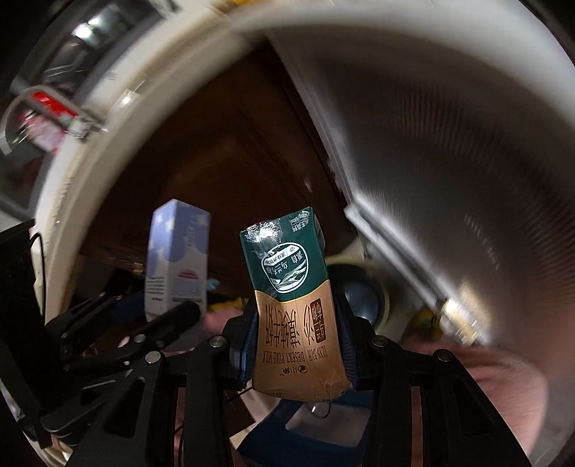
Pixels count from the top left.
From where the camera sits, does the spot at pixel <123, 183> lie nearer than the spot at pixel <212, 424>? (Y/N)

N

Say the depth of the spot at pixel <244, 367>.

About 6.7 centimetres from the camera.

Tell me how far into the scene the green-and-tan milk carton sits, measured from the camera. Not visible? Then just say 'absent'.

Estimated at 9.4 centimetres.

